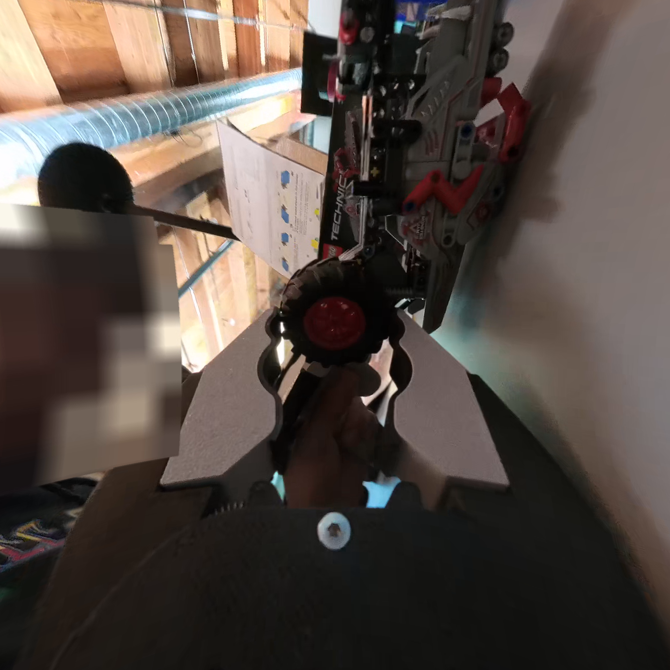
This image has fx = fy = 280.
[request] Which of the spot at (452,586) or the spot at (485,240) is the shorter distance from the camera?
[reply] the spot at (452,586)
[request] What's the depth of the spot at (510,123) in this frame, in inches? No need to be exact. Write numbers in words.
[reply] five inches
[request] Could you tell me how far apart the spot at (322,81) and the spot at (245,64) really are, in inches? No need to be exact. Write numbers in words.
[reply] one hundred seventy-seven inches
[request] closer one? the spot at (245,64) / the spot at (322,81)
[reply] the spot at (322,81)
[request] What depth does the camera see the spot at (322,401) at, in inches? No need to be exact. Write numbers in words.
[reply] seven inches
